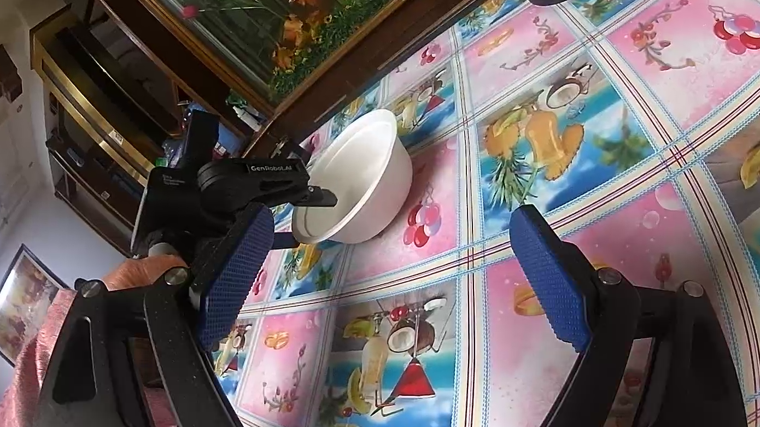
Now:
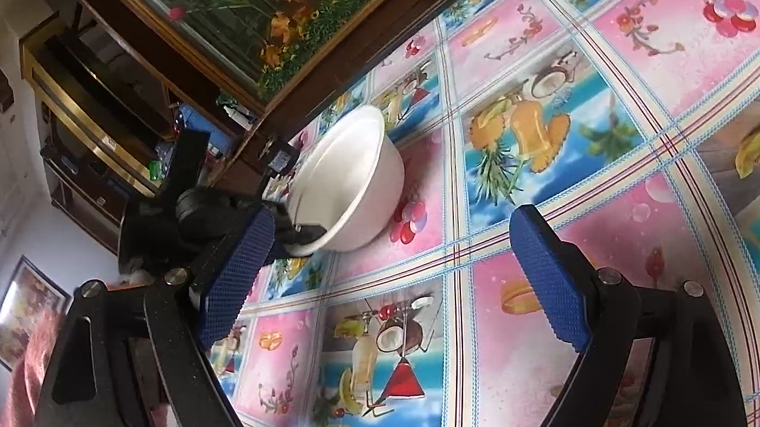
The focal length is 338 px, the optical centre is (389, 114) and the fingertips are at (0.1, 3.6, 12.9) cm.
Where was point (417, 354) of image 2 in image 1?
[429, 355]
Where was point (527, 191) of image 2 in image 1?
[541, 197]
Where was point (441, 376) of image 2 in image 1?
[452, 376]
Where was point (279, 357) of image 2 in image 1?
[286, 356]
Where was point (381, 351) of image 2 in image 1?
[392, 351]
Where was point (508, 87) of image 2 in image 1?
[524, 97]
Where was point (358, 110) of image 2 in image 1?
[371, 114]
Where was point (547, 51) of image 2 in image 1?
[562, 62]
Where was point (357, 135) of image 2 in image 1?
[368, 137]
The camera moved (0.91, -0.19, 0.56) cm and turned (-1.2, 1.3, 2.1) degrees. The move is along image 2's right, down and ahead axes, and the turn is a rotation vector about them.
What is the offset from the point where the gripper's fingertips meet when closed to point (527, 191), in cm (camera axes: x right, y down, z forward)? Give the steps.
In image 1: (541, 197)
Lens distortion: too large to triangulate
Depth ≈ 19.6 cm
Right of the camera ≈ 8.7 cm
Down from the camera ≈ 4.8 cm
From the fingertips = (right, down, depth) - fingertips = (8.7, 4.8, 19.6) - (0.1, 3.6, 12.9) = (8.6, 1.2, 6.7) cm
Would the fingertips close on that exact spot? no
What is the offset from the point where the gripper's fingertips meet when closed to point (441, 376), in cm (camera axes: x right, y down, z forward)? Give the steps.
In image 1: (452, 376)
Lens distortion: noticeable, but triangulation still works here
With the camera's turn undone = (452, 376) rotated by (1.2, -1.3, -2.1) degrees = (452, 362)
Disparity in y = 362 - 376 = -14 px
Pixels from centre = 362 - 114 = 248 px
Depth = (focal length * move down - pixels from centre * move ahead) / disparity = (338 * (-0.19) - 248 * 0.56) / (-14) = (-64.22 - 138.88) / (-14) = -203.1 / (-14) = 14.5 cm
Right of the camera ≈ 2.9 cm
Down from the camera ≈ 14.7 cm
From the fingertips = (right, down, depth) - fingertips = (2.9, 14.7, 14.5) - (0.1, 3.6, 12.9) = (2.8, 11.1, 1.6) cm
Would the fingertips close on that exact spot? no
